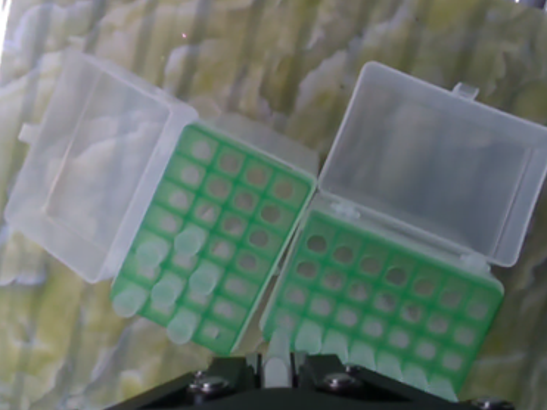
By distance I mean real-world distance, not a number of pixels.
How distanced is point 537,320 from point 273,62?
0.286 meters

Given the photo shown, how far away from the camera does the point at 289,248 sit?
1.288 feet

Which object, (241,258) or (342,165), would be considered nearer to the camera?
(241,258)

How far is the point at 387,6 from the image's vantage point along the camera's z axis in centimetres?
48.2

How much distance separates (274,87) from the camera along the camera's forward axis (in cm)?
50.5

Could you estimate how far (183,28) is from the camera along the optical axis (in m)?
0.504

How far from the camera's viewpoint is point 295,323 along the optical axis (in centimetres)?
40.1

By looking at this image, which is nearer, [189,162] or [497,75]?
[189,162]

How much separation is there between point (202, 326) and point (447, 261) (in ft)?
0.493

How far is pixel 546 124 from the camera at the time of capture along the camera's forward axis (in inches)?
19.17

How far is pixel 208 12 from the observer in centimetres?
49.9

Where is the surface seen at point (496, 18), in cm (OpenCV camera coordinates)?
(16.1, -13.5, 47.5)

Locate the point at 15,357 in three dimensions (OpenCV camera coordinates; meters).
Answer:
(-0.220, 0.130, 0.581)

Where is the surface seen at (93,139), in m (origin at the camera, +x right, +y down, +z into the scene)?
(-0.142, -0.052, 0.529)

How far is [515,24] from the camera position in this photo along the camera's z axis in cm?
47.5

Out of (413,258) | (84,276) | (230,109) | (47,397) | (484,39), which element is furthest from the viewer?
(47,397)

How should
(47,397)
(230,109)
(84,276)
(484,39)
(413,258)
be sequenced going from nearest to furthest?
(413,258) → (84,276) → (484,39) → (230,109) → (47,397)

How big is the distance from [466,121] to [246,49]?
0.173m

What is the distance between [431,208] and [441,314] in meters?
0.134

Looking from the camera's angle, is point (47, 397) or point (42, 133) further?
point (47, 397)

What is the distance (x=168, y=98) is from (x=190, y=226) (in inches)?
6.07

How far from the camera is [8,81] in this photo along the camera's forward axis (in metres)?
0.530

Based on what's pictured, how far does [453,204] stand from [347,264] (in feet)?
0.496
